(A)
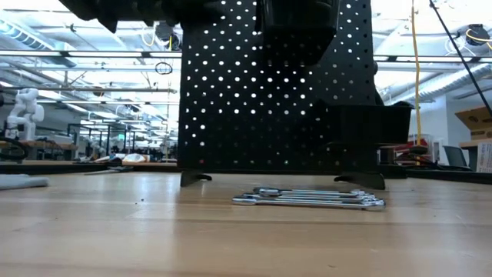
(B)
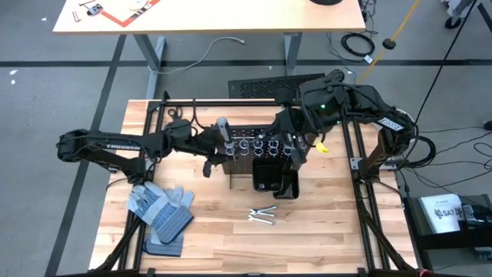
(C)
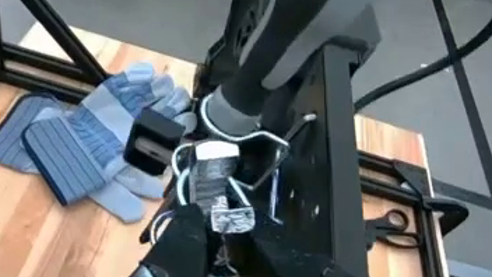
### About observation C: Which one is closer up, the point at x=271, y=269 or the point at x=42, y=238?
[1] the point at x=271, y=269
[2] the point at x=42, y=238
1

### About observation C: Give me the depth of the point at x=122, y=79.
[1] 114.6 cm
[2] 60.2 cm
2

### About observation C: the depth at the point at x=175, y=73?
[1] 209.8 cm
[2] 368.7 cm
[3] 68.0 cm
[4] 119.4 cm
3

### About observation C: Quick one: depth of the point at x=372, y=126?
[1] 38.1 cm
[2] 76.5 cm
2

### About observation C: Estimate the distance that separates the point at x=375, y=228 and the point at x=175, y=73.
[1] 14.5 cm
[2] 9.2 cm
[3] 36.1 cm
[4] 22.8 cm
3

